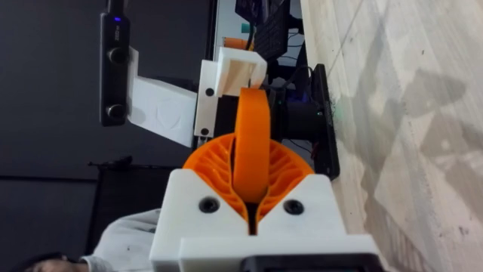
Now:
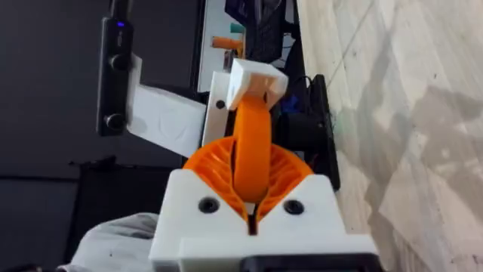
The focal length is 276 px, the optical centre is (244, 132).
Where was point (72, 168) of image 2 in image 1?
[91, 169]
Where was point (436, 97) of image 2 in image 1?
[425, 75]
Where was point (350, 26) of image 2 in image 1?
[347, 14]
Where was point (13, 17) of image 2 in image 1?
[35, 27]
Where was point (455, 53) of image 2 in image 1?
[441, 29]
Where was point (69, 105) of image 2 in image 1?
[87, 108]
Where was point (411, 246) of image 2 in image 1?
[405, 227]
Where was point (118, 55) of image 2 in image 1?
[116, 48]
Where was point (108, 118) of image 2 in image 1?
[109, 108]
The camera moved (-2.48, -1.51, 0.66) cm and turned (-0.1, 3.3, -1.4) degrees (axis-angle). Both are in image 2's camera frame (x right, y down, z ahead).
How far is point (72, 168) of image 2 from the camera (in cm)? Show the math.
Same point in image 1: (91, 169)
Lens distortion: small
With the camera's turn undone = (91, 169) rotated by (0.1, -3.3, 1.4) degrees = (69, 166)
Shift in x = 69 - 72 = -3 px, too small to triangulate
Depth: about 201.9 cm
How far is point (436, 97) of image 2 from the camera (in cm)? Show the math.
Same point in image 1: (425, 75)
Lens distortion: small
With the camera's turn undone = (425, 75) rotated by (0.1, -3.3, 1.4) degrees = (404, 81)
Shift in x = 404 - 436 = -32 px
Pixels from centre = 404 - 244 = 160 px
Depth = (focal length * move right - pixels from centre * move ahead) / shift = (276 * (-2.48) - 160 * 0.66) / (-32) = (-684.48 - 105.6) / (-32) = -790.08 / (-32) = 24.7 cm
